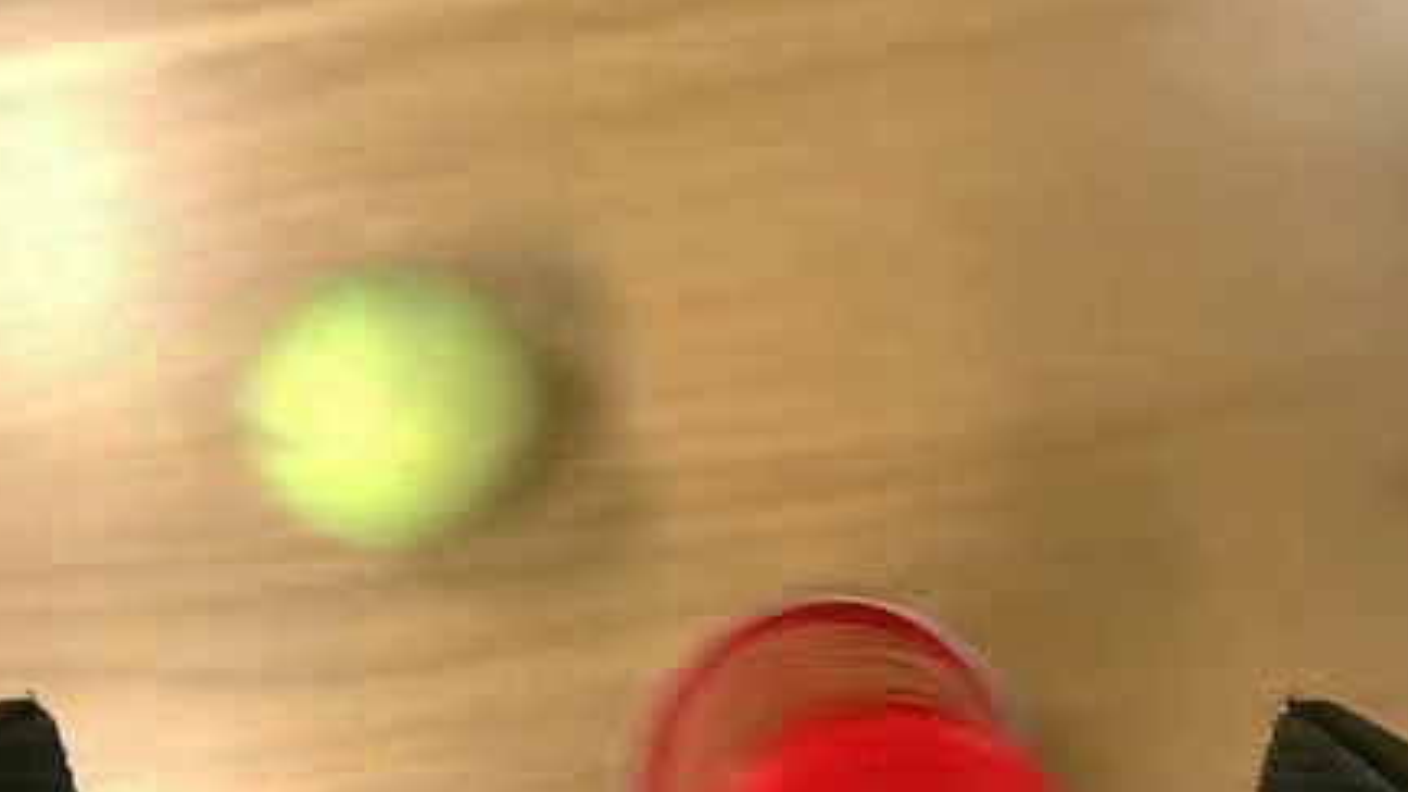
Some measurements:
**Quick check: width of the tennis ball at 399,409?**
6.4 cm

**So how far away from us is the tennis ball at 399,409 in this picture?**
26.8 cm

